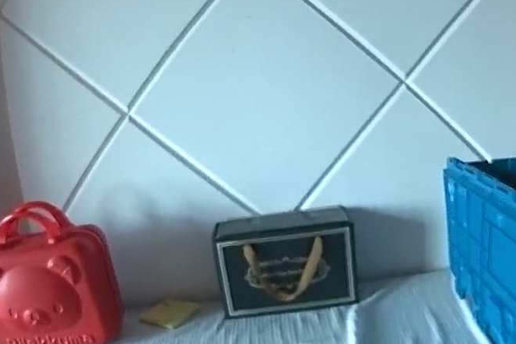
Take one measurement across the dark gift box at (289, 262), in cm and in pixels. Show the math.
Physical span ~ 27.7 cm
Edge pixels: (217, 271), (355, 254)
Span in the image = sqrt((355 - 217)**2 + (271 - 254)**2) = 139 px
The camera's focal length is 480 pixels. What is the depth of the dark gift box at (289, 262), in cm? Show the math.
Distance = focal length * physical span / span in the image = 480 * 27.7 / 139 = 95.7 cm
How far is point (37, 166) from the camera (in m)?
0.948
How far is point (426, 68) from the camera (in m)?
1.006
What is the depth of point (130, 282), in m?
1.053
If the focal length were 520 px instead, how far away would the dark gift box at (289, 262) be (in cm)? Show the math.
Distance = focal length * physical span / span in the image = 520 * 27.7 / 139 = 103.6 cm
